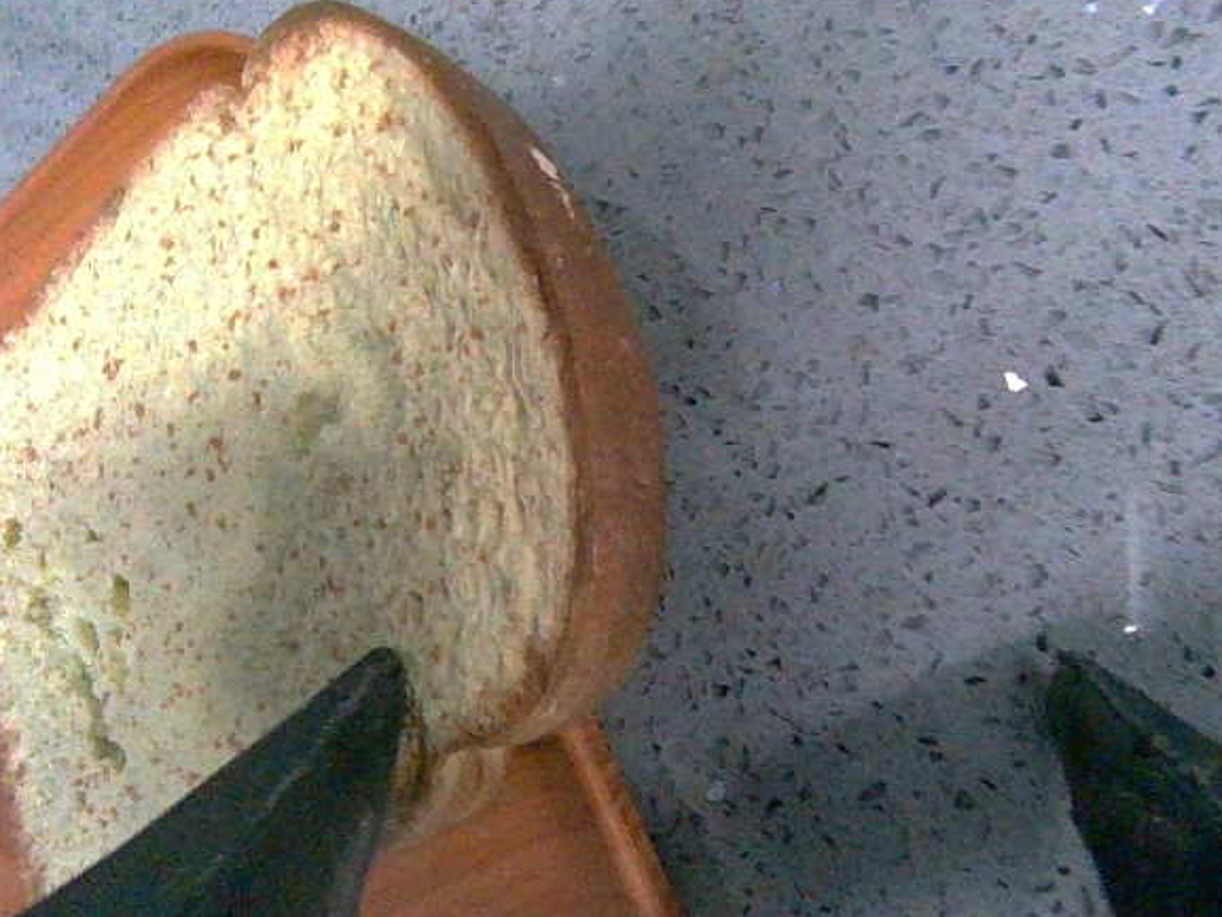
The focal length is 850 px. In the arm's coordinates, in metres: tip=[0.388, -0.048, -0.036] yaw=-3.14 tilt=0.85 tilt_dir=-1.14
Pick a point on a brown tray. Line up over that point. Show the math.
Brown tray: at (543, 892)
Going straight down, the gripper lands at: (769, 679)
Gap right in the image ≈ -0.034 m
Gap up in the image ≈ -0.031 m
Image right, in the arm's axes = (cos(yaw), sin(yaw)) = (cos(-3.14), sin(-3.14)) = (-1.000, -0.002)
Image up, in the arm's axes = (-sin(yaw), cos(yaw)) = (0.002, -1.000)
Move = gap right × image right + gap up × image up = -0.034 × (-1.000, -0.002) + (-0.031) × (0.002, -1.000) = (0.034, 0.031) m
New position = tip + move = (0.388, -0.048) + (0.034, 0.031) = (0.422, -0.017) m
Length of the move = √(0.034² + 0.031²) = 0.046 m
Lined up already (within 0.02 m)? 0.046 ≥ 0.02, so no
